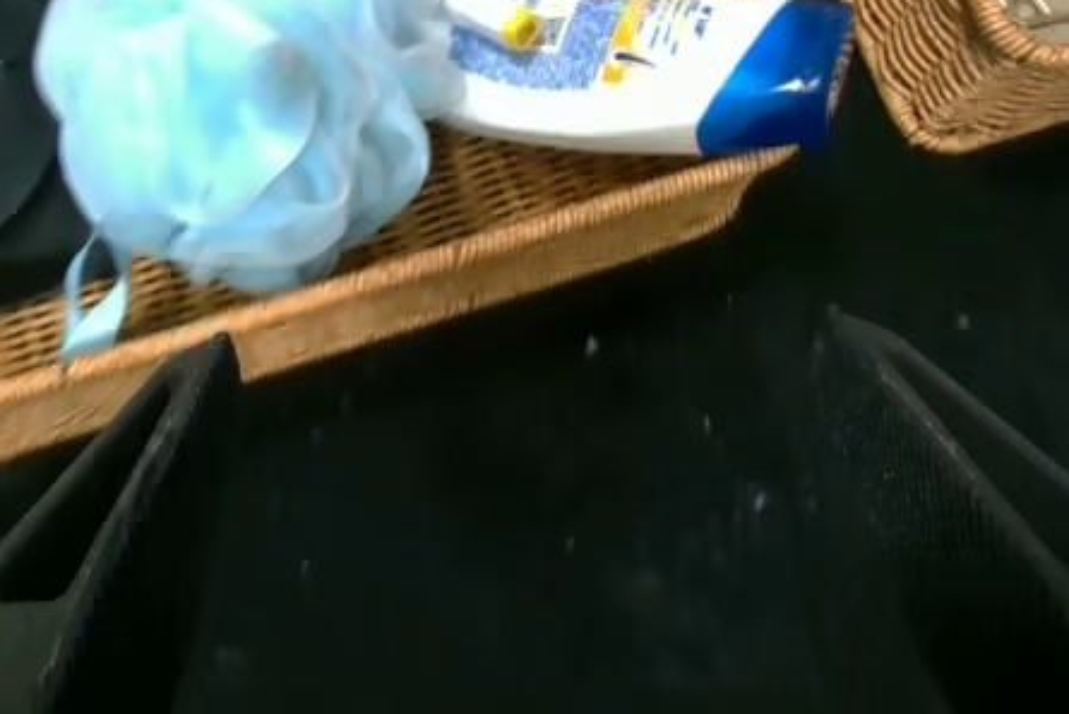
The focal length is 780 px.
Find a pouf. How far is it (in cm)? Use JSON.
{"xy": [227, 114], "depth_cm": 22.5}
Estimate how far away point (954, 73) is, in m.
0.310
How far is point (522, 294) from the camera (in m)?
0.327
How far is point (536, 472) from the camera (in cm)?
31.1
